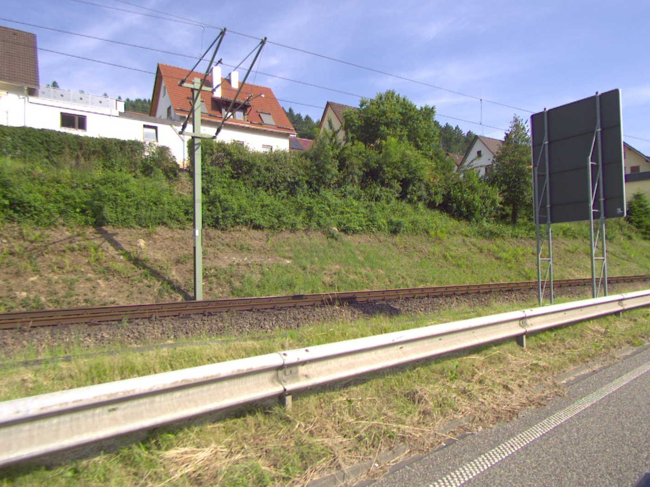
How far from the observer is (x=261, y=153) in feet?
78.9

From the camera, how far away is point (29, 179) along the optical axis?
719 inches

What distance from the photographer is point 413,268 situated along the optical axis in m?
23.4

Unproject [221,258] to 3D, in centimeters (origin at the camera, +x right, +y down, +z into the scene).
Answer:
(-428, 61, 1851)

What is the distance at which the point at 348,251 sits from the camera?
22474 mm

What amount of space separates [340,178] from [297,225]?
5.84 metres

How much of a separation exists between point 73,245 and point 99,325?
8833 mm

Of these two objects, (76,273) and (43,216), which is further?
(43,216)

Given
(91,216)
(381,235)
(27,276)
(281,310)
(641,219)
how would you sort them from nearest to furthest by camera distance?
(281,310) < (27,276) < (91,216) < (381,235) < (641,219)

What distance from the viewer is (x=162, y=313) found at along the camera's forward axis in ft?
33.9

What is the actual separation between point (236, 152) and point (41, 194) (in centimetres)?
954

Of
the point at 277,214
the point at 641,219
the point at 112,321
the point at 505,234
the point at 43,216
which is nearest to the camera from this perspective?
the point at 112,321

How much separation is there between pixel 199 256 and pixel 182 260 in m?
0.83

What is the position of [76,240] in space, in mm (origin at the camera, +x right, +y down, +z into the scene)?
(-9471, -91, 16736)

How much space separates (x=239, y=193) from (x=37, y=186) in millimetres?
8917

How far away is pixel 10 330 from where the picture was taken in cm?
845

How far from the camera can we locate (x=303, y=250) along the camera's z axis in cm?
2123

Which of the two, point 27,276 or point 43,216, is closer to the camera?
point 27,276

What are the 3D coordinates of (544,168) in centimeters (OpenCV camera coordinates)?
(539, -179, 1162)

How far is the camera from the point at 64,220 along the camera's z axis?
1739 centimetres

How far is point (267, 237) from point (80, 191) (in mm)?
8427

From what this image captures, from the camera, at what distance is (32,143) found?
1963cm

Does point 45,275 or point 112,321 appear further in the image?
point 45,275
